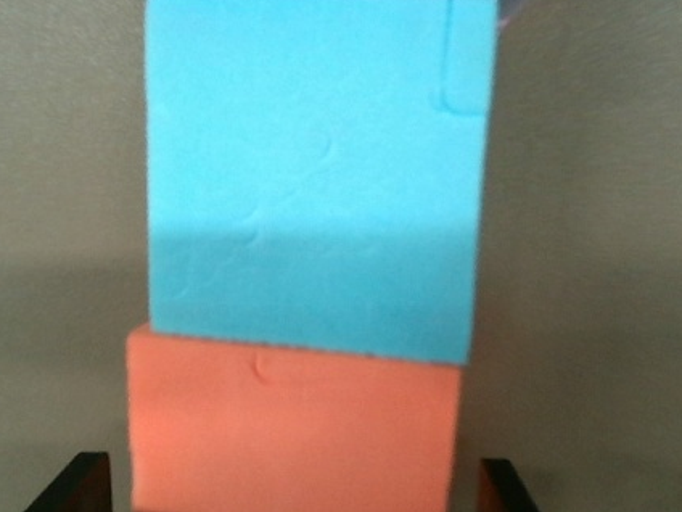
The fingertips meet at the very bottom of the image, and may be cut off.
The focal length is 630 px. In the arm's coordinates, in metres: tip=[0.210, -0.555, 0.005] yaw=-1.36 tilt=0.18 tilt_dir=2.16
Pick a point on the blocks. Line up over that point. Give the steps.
Blocks: at (316, 205)
Going straight down, the gripper lands at: (295, 489)
Error right in the image ≈ 0.017 m
Error up in the image ≈ 0.078 m
Image right, in the arm's axes = (cos(yaw), sin(yaw)) = (cos(-1.36), sin(-1.36)) = (0.209, -0.978)
Image up, in the arm's axes = (-sin(yaw), cos(yaw)) = (0.978, 0.209)
Move = error right * image right + error up * image up = 0.017 * (0.209, -0.978) + 0.078 * (0.978, 0.209) = (0.080, 0.000) m
Target = tip + move = (0.210, -0.555) + (0.080, 0.000) = (0.290, -0.555) m
Distance to move = sqrt(0.080^2 + 0.000^2) = 0.080 m
Lined up already (within 0.02 m)? 0.080 >= 0.02, so no
